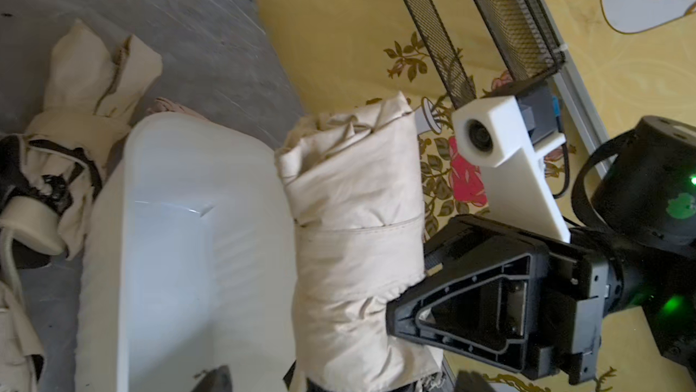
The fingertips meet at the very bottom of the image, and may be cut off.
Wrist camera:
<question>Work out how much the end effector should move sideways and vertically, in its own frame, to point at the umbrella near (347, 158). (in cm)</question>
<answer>right: 0.4, up: 2.8</answer>
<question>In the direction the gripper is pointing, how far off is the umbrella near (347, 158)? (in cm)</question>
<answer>8.2</answer>
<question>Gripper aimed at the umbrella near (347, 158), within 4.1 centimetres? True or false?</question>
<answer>true</answer>
